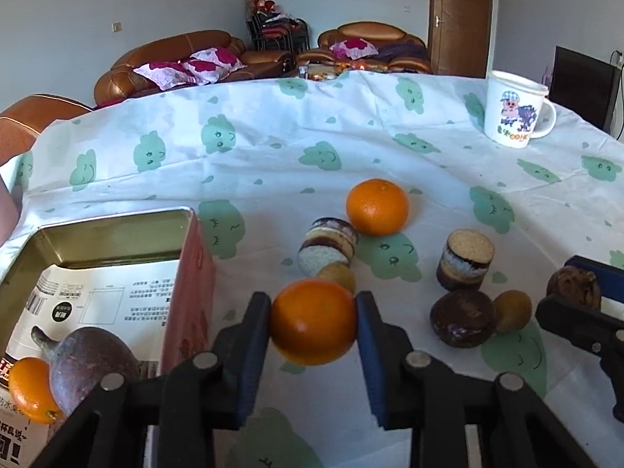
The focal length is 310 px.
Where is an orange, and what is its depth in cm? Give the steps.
Pixel: (314, 311)
Edge pixels: (313, 278), (313, 365)
Apparent size = 365 − 278 = 87 px
Actual size ≈ 3.2 cm
Distance = focal length × actual size ÷ apparent size = 310 × 3.2 ÷ 87 = 11.4 cm
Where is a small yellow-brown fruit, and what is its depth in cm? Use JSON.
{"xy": [513, 305], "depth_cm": 14.9}
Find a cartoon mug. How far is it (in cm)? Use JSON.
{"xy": [516, 101], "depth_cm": 33.5}
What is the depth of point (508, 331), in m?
0.157
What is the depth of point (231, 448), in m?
0.113
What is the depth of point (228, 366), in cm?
7.7
